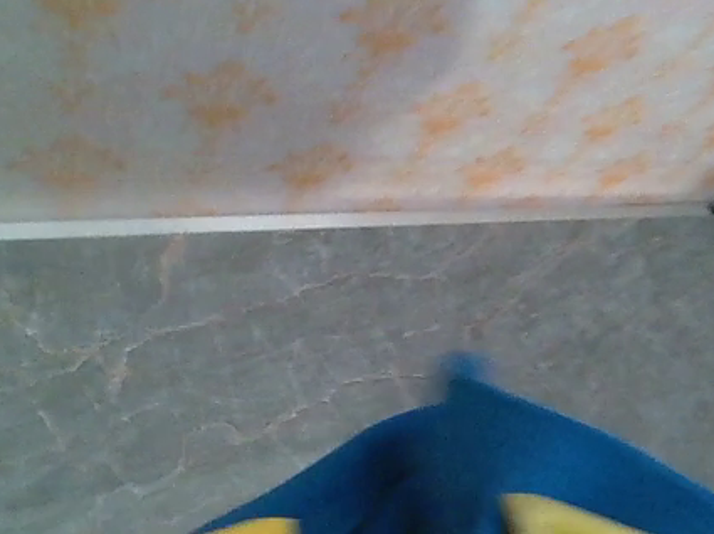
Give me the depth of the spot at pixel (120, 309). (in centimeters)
It's 37.3 centimeters away.
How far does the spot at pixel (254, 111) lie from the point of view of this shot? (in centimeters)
The spot at pixel (254, 111) sits about 35.9 centimeters away.
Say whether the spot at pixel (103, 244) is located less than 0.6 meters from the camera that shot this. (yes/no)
yes
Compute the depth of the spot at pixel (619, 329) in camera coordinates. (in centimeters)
52.1 centimeters, roughly.
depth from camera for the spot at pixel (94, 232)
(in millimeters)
The spot at pixel (94, 232) sits about 387 millimeters away.
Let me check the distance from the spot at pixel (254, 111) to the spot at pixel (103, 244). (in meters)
They're about 0.118 meters apart.
